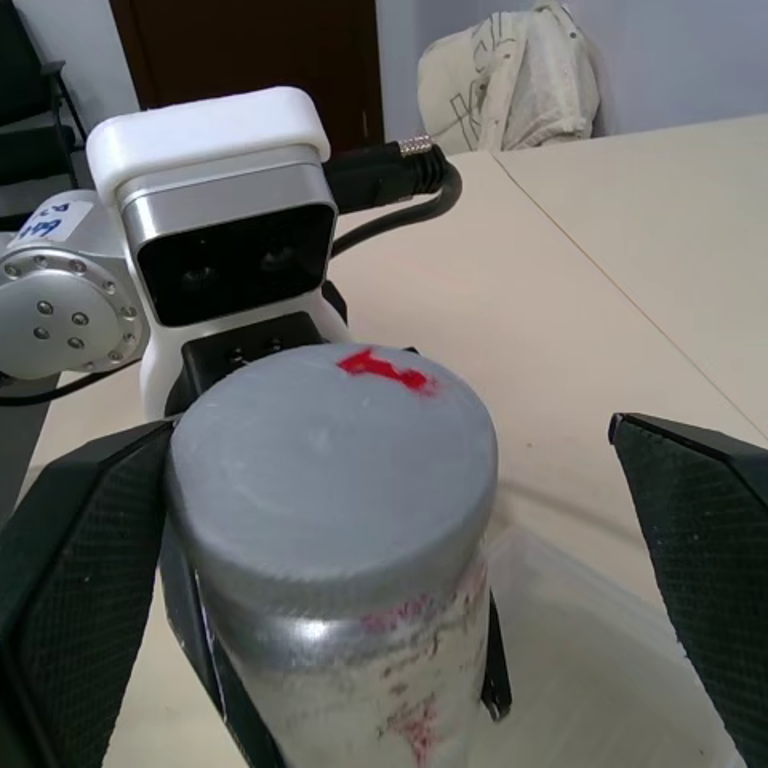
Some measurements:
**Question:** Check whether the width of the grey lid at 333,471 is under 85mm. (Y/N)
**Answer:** Y.

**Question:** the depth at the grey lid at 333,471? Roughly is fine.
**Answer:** 84mm.

